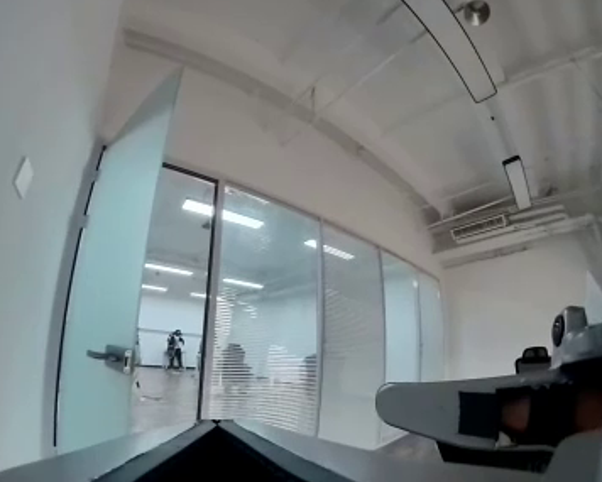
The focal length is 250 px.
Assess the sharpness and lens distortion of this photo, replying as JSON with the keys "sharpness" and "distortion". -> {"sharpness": "somewhat soft, with little fine detail", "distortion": "strong wide-angle curving of straight lines"}
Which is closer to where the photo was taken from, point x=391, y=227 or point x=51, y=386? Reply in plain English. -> Looks like point x=51, y=386.
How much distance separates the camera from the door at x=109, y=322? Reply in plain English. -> 0.63 meters.
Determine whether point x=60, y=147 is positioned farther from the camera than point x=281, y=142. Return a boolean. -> false
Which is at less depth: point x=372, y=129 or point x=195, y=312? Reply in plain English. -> Should be point x=195, y=312.
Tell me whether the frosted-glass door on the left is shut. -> No, the door is standing open.
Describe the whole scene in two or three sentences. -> An indoor space with pale walls and a white ceiling has a row of glass panels, some with striped patterns, and an open frosted-glass door on the left. Through the doorway, another lit room is visible with a dark figure standing far back. Grey and black equipment fills the lower edge and the lower right of the view.
